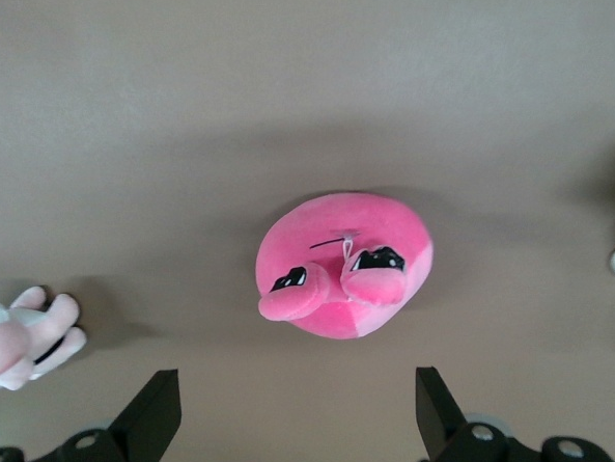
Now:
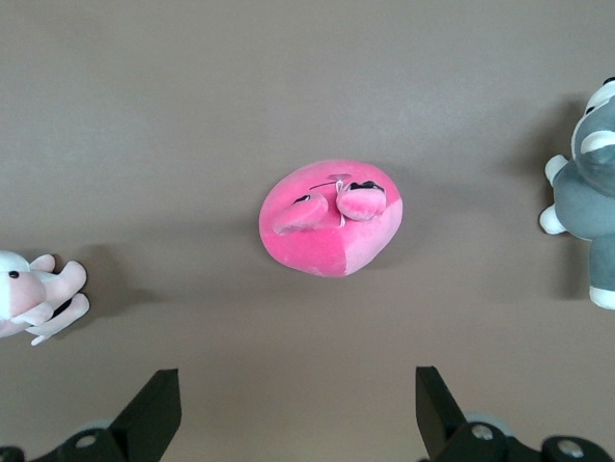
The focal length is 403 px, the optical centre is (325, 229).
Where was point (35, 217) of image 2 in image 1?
[18, 246]
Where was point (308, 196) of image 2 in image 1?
[304, 272]
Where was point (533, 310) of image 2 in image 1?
[594, 363]
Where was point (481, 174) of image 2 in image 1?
[537, 202]
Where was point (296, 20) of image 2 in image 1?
[293, 4]
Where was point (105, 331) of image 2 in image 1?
[106, 363]
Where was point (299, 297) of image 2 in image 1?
[310, 338]
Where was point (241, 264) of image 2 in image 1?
[243, 301]
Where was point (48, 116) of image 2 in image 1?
[13, 135]
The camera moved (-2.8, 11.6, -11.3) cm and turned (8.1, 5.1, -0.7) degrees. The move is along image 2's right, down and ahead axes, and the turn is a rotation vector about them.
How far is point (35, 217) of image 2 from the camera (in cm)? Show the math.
Match in image 1: (18, 246)
Lens distortion: small
Corrected for the turn = (18, 246) rotated by (-8.1, -5.1, 0.7) degrees = (-49, 303)
Parallax in y = 303 − 217 = 86 px
Pixels from centre = 303 − 229 = 74 px
Depth = (focal length × move down − pixels from centre × move ahead) / parallax = (403 × 11.6 − 74 × (-11.3)) / 86 = (4674.8 − (-836.2)) / 86 = 5511 / 86 = 64.1 cm
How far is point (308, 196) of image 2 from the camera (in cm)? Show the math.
Match in image 1: (304, 272)
Lens distortion: small
Corrected for the turn = (304, 272) rotated by (-8.1, -5.1, 0.7) degrees = (266, 331)
Parallax in y = 331 − 196 = 135 px
Pixels from centre = 331 − 229 = 102 px
Depth = (focal length × move down − pixels from centre × move ahead) / parallax = (403 × 11.6 − 102 × (-11.3)) / 135 = (4674.8 − (-1152.6)) / 135 = 5827.4 / 135 = 43.2 cm
